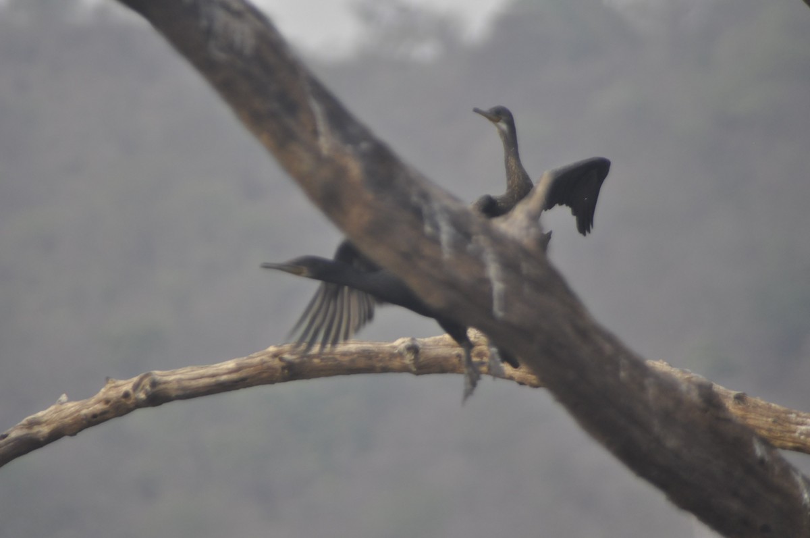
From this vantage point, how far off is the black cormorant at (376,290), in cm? 200 centimeters
